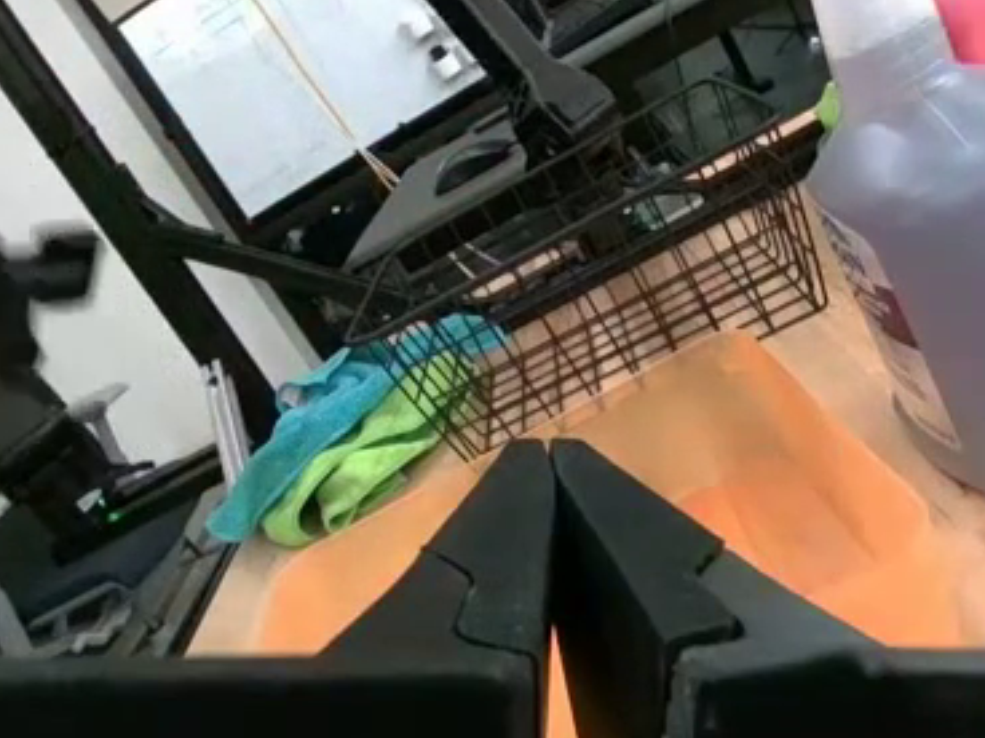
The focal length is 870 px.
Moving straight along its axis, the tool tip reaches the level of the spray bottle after 16.4 cm.
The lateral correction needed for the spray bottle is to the right.
